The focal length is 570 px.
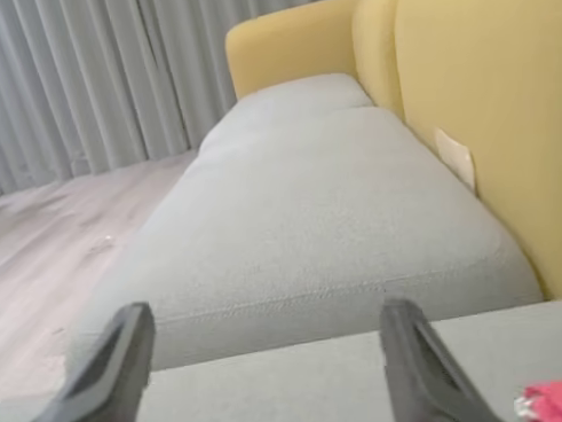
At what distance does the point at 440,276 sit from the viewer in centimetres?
59.8

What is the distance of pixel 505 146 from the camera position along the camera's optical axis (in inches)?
27.78

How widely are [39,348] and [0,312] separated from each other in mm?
410

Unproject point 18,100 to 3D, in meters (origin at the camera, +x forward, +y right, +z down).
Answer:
(3.785, -1.751, -0.735)

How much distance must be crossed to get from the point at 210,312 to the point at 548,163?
385 millimetres

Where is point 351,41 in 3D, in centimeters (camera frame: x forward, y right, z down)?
(272.5, 32.6, -77.5)

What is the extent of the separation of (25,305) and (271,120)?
967 mm

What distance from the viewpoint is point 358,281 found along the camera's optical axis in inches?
23.87

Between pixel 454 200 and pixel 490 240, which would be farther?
pixel 454 200

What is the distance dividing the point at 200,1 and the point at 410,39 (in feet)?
8.452

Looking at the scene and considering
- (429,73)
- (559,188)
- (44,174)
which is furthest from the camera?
(44,174)

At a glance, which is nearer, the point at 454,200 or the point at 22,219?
the point at 454,200

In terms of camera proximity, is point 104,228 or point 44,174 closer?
point 104,228

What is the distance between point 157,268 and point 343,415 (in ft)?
1.425

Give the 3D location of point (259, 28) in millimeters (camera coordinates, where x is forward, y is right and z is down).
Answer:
(2830, -108, -875)

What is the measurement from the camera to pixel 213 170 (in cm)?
116.6

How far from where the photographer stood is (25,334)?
151.8 centimetres

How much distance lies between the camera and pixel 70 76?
373.0 centimetres

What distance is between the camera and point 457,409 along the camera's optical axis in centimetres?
7.8

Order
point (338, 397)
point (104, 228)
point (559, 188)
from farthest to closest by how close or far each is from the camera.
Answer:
1. point (104, 228)
2. point (559, 188)
3. point (338, 397)

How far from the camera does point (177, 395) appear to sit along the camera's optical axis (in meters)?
0.396

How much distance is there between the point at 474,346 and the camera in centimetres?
38.2

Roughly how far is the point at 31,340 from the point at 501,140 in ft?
4.227
